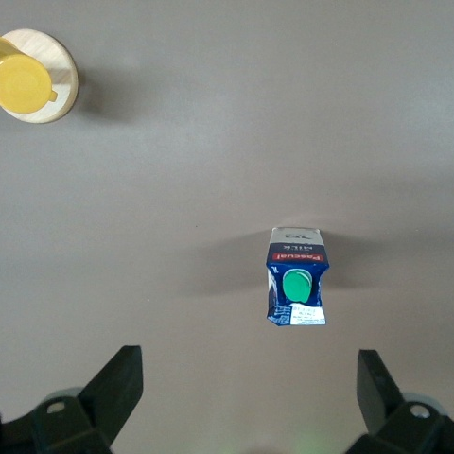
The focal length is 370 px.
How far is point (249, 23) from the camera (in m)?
0.528
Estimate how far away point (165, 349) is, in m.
0.645
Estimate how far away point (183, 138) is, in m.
0.565
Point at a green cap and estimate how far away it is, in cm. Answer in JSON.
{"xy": [296, 279], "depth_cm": 39.8}
